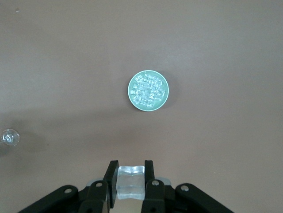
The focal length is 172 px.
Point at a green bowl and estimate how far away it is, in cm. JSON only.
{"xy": [148, 91], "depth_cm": 58.4}
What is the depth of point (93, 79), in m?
0.62
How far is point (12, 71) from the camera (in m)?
0.62
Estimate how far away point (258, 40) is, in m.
0.58
